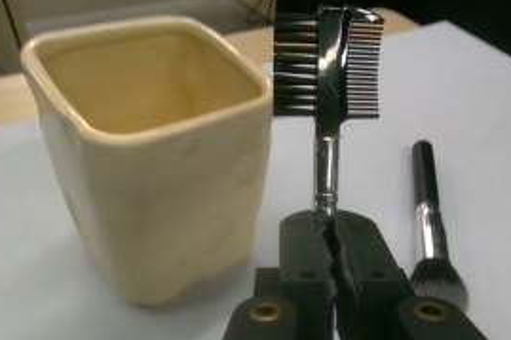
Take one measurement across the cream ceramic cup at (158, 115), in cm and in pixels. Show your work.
Actual span ≈ 12.6 cm
Edge pixels: (130, 22), (208, 278)
Apparent span = sqrt((208 - 130)^2 + (278 - 22)^2) = 268 px
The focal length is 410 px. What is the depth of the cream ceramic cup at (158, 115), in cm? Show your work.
Depth = focal length * actual span / apparent span = 410 * 12.6 / 268 = 19.3 cm
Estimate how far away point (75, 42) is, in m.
0.17
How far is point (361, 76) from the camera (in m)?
0.09
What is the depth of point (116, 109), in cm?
20.1
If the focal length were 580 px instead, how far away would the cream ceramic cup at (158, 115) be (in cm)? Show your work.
Depth = focal length * actual span / apparent span = 580 * 12.6 / 268 = 27.3 cm
